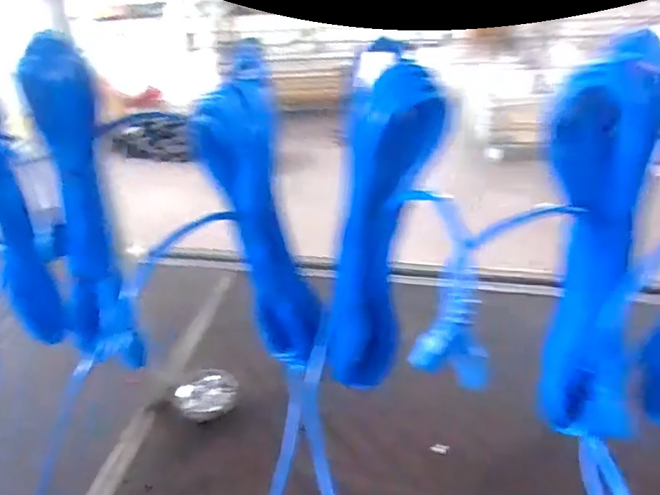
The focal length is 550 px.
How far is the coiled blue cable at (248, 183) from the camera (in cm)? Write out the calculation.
Edge pixels: (234, 45), (304, 368)
Real size ~ 33.0 cm
Size in the image = sqrt((304 - 234)**2 + (368 - 45)**2) = 330 px
Distance from the camera = focal length * real size / size in the image = 550 * 33.0 / 330 = 55.0 cm
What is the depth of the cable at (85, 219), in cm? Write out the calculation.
Edge pixels: (51, 32), (122, 360)
Real size ~ 36.7 cm
Size in the image = sqrt((122 - 51)**2 + (360 - 32)**2) = 336 px
Distance from the camera = focal length * real size / size in the image = 550 * 36.7 / 336 = 60.1 cm
